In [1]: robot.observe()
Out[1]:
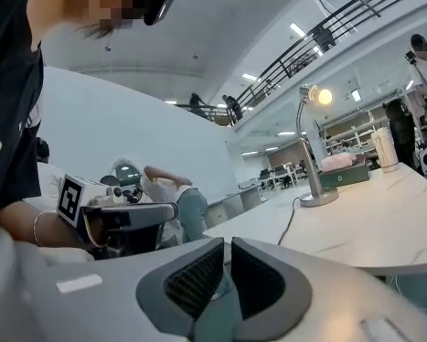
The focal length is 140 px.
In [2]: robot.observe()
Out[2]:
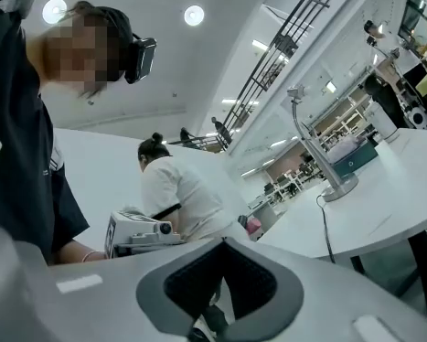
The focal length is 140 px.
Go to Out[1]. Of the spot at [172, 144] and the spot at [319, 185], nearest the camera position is the spot at [319, 185].
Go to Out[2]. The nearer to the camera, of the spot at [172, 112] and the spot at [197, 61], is the spot at [197, 61].
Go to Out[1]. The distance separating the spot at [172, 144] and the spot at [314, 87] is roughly 199 cm.
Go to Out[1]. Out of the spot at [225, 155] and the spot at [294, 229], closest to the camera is the spot at [294, 229].
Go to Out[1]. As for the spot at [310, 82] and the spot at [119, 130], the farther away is the spot at [310, 82].
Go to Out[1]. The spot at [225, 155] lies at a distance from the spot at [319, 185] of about 218 cm.
